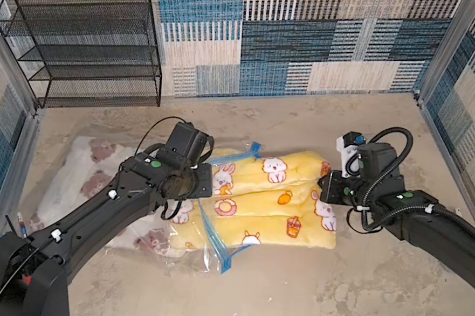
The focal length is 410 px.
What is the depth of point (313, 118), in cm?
119.3
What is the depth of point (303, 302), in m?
0.858
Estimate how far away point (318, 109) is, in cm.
120.5
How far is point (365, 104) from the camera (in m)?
1.219
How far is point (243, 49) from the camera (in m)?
1.141
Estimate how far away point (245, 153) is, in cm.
95.2
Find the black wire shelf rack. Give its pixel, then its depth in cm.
(83, 47), 113.2 cm
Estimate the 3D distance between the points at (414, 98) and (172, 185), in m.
0.940
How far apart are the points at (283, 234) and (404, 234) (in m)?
0.284
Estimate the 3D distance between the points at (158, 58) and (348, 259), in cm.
69.6
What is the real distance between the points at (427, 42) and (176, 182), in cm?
88.4
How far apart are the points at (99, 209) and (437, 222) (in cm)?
47.1
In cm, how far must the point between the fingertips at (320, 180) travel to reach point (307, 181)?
3.0
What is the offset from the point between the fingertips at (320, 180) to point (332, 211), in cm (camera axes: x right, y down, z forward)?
1.8, 6.6, -2.9
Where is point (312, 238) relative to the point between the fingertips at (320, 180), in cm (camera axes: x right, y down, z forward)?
-2.7, 12.1, -4.1
